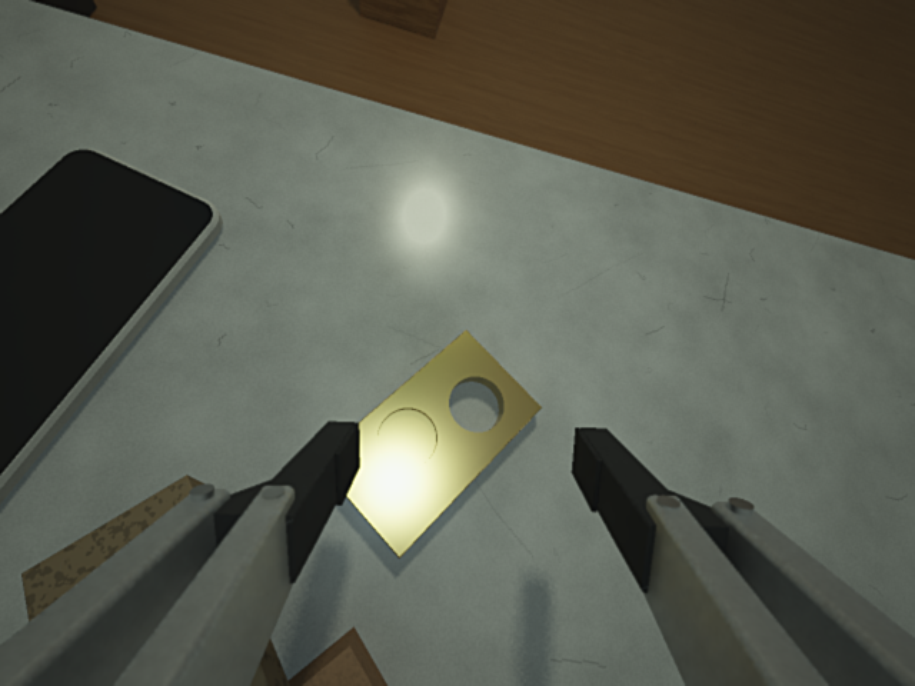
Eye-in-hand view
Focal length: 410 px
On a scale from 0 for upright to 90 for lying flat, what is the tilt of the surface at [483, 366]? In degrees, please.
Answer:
90 degrees
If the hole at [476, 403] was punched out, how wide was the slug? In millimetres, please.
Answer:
25 millimeters
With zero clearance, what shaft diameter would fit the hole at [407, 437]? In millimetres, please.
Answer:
25 millimeters
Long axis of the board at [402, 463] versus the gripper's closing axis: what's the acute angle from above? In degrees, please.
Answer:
46 degrees
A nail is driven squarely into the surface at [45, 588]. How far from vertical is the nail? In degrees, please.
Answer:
16 degrees
